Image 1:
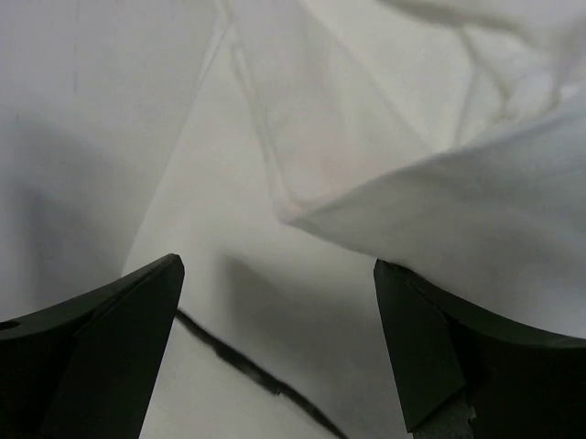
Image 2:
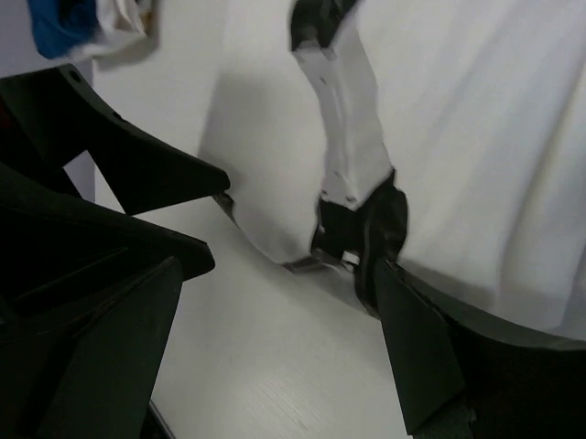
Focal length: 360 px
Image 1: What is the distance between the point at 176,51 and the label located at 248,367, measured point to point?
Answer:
roughly 17.6 centimetres
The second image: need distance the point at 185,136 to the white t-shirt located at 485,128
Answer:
roughly 29.8 centimetres
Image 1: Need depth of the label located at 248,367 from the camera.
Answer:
roughly 19.6 centimetres
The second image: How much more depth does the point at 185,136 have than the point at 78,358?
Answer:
roughly 30.1 centimetres
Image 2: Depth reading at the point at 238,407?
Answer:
roughly 35.6 centimetres
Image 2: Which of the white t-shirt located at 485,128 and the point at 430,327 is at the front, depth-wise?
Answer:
the point at 430,327
